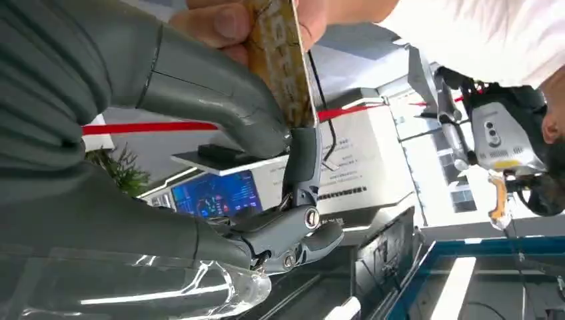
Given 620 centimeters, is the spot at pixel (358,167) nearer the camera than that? Yes
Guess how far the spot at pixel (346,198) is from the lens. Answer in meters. Somewhere near 5.123 meters.
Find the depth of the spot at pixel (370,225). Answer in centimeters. 475.6 centimeters or so.
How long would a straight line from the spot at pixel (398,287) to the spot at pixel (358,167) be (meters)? About 2.215 meters apart.
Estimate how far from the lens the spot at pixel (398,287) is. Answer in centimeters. Its depth is about 315.2 centimeters.
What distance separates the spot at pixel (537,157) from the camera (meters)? That's 1.335 meters.
